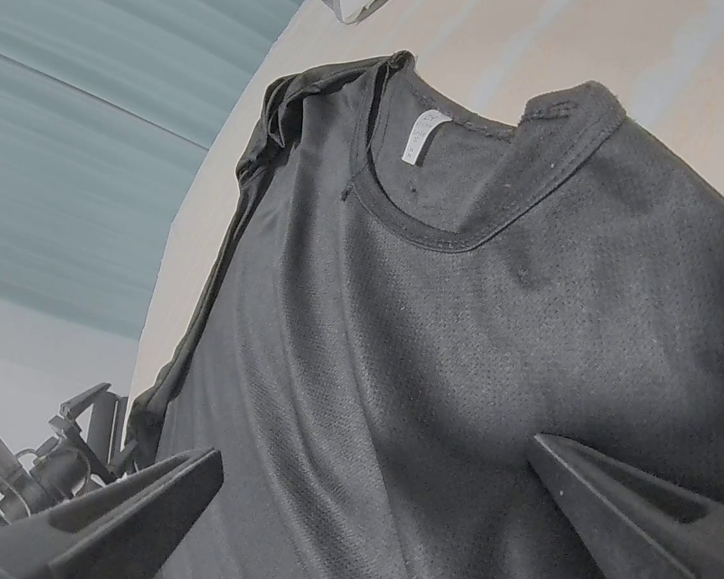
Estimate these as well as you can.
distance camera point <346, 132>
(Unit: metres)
Around 0.225 metres.
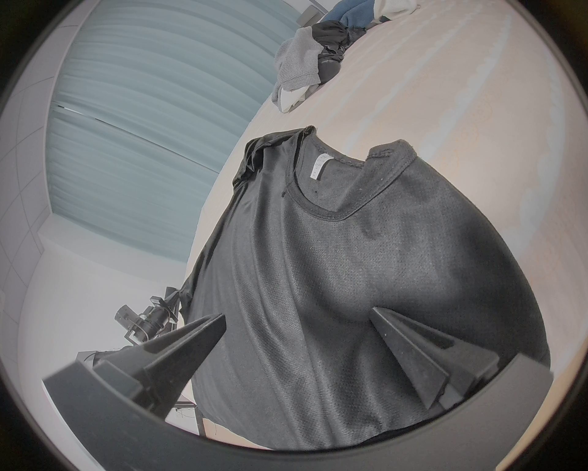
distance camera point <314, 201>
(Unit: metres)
Around 0.151 metres.
